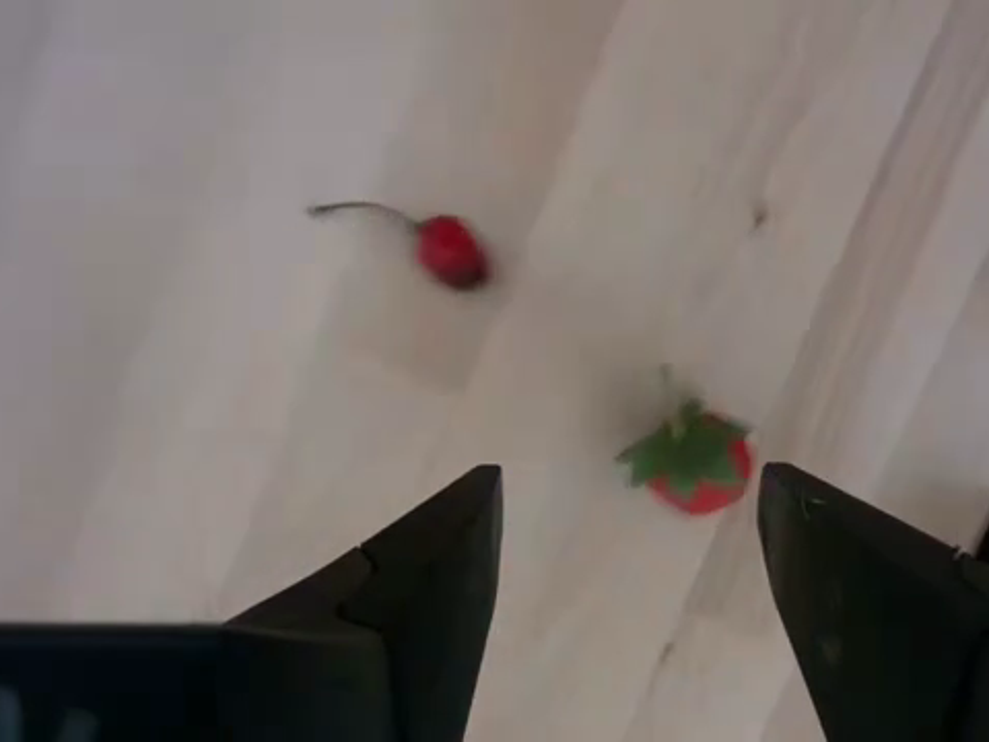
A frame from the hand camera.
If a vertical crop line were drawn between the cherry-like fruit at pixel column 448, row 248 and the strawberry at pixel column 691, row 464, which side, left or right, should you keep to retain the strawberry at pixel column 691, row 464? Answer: right
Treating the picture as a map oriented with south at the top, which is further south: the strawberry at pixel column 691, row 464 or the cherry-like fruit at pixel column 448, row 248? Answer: the cherry-like fruit
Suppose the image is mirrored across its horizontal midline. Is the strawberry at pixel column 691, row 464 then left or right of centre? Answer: right
